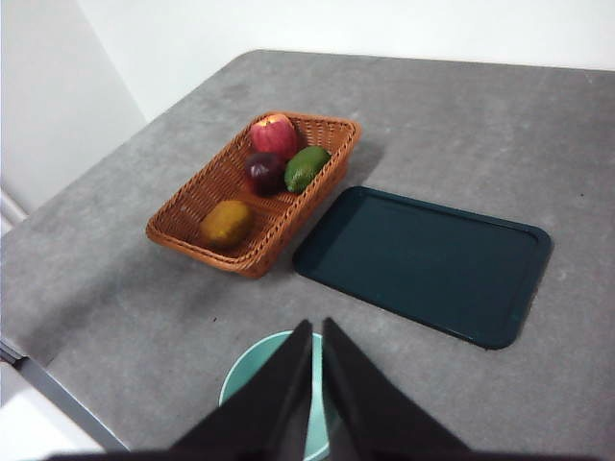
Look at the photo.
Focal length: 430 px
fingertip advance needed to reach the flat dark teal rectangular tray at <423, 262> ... 34.8 centimeters
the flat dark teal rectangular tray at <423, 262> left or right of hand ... Right
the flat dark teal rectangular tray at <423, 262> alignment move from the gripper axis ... 12.5 centimeters right, 14.5 centimeters down
